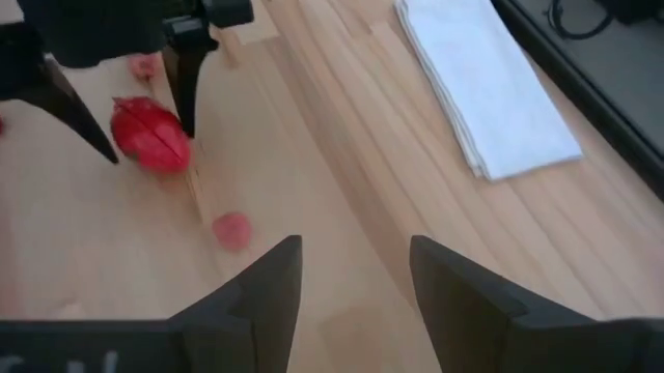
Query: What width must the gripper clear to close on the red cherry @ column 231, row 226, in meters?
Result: 0.026 m
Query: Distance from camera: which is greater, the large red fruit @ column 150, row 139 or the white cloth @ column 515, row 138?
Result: The white cloth
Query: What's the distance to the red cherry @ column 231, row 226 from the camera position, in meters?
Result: 0.255 m
